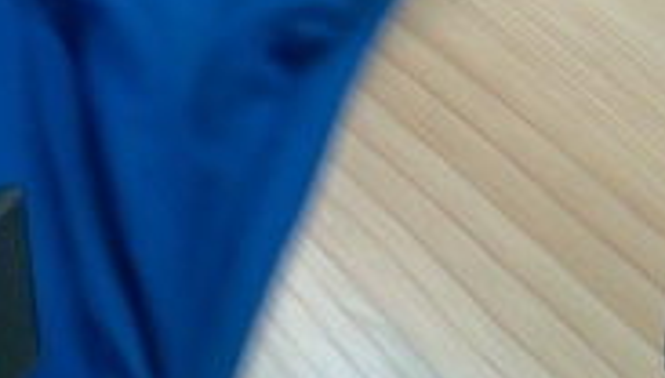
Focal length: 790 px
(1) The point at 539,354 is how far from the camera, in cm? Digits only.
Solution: 14.0
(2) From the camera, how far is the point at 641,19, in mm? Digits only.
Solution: 186
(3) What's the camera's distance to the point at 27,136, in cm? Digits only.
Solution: 15.9
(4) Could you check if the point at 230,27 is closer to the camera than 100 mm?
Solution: No
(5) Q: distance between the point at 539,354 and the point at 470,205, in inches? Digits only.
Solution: 1.2
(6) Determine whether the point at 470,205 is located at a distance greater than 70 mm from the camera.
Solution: Yes
